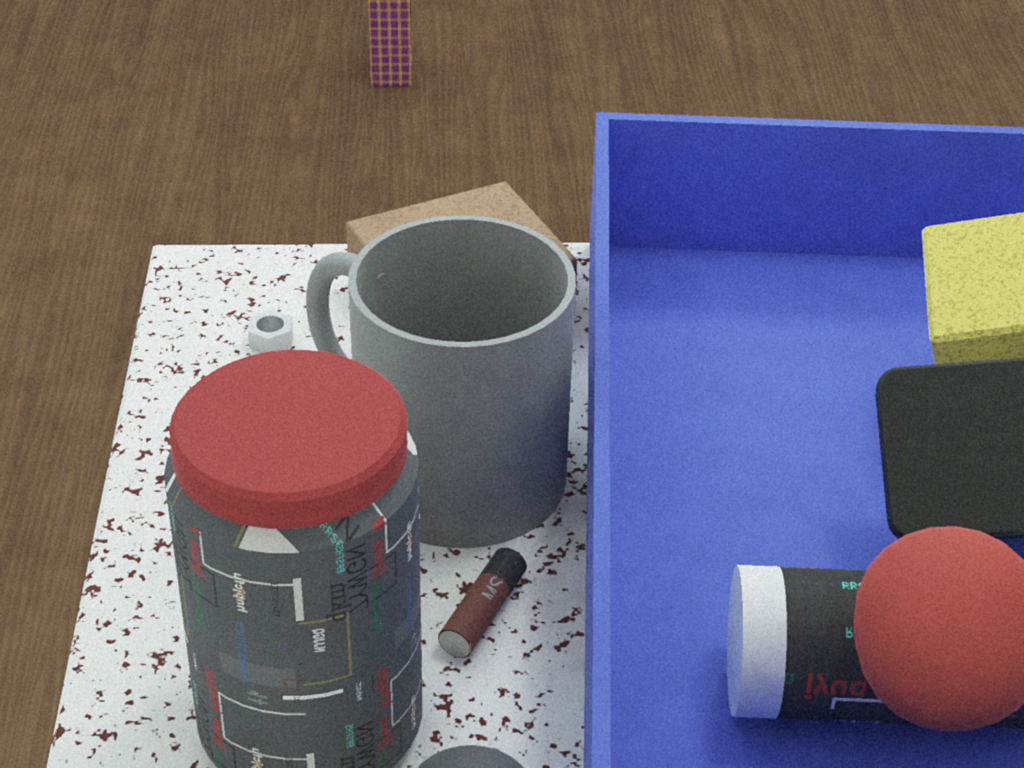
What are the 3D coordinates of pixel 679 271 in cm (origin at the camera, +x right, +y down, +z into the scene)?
(8.1, -5.5, 89.3)

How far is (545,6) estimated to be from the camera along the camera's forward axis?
8.000 feet

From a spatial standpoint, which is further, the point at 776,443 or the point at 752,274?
the point at 752,274

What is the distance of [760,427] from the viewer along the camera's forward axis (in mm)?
802

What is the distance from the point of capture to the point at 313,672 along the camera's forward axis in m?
0.60

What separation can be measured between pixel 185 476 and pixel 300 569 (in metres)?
0.04

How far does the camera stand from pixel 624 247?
909 mm

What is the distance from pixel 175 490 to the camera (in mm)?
580

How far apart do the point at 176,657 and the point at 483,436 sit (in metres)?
0.14

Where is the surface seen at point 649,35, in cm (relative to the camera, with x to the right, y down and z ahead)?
(17.8, -45.0, 238.0)

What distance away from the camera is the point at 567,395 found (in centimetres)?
73.4

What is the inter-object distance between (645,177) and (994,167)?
0.17 meters

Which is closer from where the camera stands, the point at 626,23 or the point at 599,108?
the point at 599,108

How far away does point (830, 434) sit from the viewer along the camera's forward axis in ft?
2.62

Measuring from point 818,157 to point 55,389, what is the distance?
1095 millimetres

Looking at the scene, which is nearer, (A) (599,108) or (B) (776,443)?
(B) (776,443)

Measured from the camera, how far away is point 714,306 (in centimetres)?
87.1
